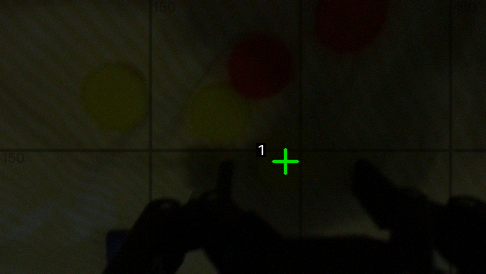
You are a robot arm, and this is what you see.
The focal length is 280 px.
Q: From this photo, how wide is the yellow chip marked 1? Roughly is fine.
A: Approx. 3 cm
